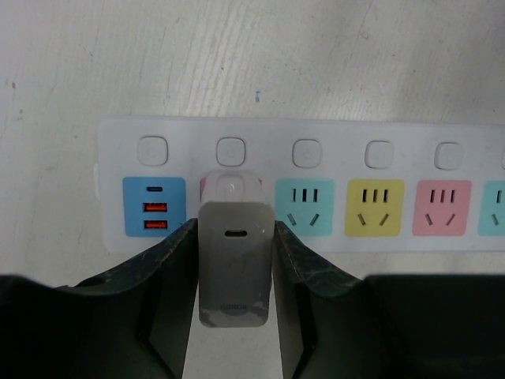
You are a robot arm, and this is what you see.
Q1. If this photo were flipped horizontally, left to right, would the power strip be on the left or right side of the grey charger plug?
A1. left

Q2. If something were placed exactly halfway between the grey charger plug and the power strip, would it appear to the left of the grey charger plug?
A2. no

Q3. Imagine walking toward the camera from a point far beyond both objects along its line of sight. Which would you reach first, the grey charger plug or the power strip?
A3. the power strip

